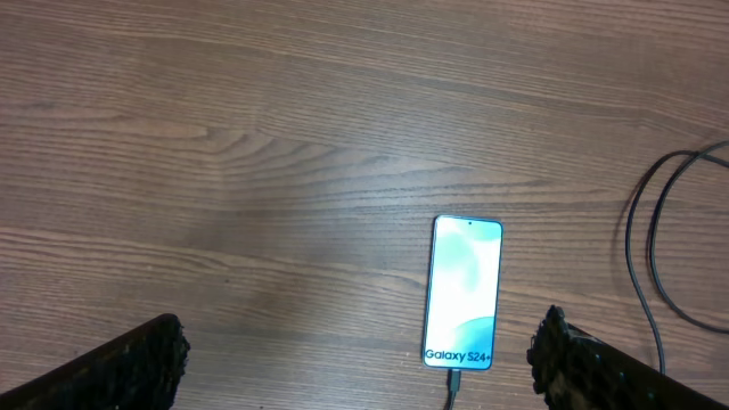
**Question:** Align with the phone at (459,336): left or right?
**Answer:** right

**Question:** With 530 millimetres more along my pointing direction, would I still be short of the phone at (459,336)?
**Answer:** No.

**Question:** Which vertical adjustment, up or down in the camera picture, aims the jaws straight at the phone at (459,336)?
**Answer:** down

